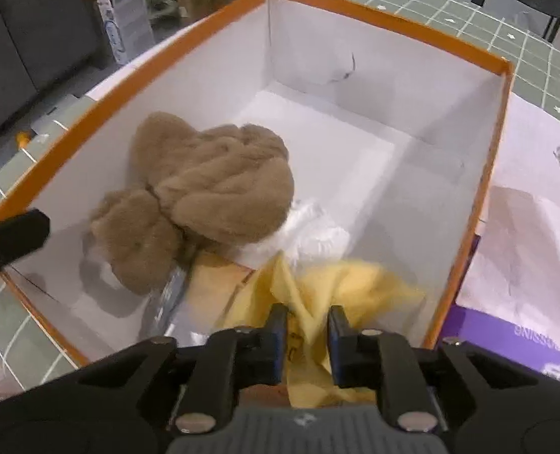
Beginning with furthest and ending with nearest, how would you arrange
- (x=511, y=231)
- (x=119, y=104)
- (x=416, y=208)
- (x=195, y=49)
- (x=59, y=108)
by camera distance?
(x=59, y=108) > (x=416, y=208) > (x=195, y=49) > (x=119, y=104) > (x=511, y=231)

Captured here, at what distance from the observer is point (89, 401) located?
6.0 centimetres

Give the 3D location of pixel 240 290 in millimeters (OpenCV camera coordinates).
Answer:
(-21, 33, 198)

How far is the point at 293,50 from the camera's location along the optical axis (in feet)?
1.010

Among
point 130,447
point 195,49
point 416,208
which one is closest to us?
point 130,447

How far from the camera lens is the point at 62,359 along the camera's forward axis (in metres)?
0.234

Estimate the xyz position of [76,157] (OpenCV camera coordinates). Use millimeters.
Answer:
(-117, -39, 193)

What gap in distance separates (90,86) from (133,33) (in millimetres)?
321

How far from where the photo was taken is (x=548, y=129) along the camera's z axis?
13.45 inches

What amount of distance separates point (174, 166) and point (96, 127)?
0.174ft

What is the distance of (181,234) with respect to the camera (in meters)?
0.204

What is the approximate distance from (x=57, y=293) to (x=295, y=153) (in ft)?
0.708

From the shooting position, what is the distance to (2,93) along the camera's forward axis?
1.252 meters

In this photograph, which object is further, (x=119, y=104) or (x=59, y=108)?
(x=59, y=108)

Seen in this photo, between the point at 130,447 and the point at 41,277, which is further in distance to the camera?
the point at 41,277

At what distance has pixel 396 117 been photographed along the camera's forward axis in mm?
304

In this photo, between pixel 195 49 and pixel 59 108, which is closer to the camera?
pixel 195 49

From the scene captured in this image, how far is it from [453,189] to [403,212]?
0.166ft

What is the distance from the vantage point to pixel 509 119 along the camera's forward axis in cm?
34.8

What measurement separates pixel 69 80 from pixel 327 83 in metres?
1.789

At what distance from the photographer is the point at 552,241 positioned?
149 mm

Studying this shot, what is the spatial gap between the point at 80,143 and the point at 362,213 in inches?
7.90

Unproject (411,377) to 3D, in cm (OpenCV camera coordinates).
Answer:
(2.6, 3.0, 6.8)
